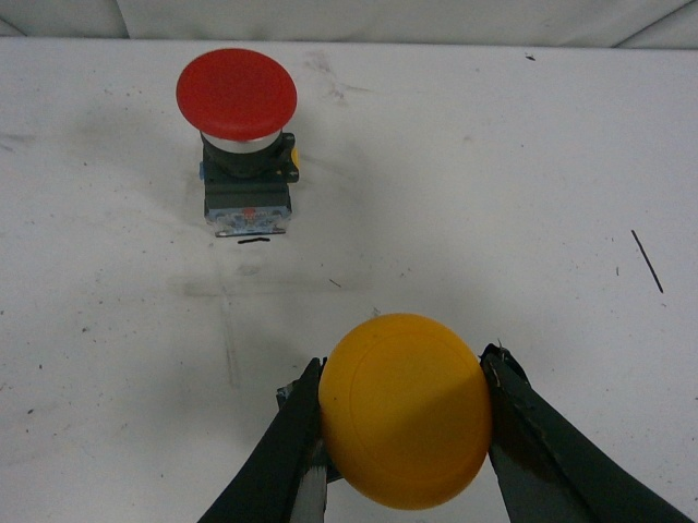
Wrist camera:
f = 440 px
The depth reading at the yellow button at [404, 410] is 0.08 metres.
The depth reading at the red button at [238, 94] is 0.14 metres.
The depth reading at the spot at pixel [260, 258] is 0.20 metres.
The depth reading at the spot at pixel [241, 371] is 0.18 metres.
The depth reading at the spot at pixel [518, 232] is 0.23 metres.
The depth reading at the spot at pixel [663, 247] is 0.24 metres.
